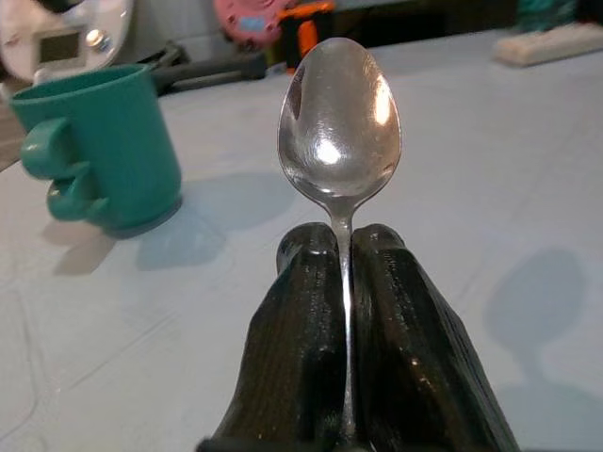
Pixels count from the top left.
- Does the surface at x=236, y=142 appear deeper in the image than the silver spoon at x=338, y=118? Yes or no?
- Yes
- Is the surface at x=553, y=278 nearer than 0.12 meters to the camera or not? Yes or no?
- No
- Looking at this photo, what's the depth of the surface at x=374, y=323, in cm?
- 6.6 centimeters
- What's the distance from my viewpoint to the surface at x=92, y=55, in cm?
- 70.1 centimeters
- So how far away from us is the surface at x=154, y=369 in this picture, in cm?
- 16.1 centimeters
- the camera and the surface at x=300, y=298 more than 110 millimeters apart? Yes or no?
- No
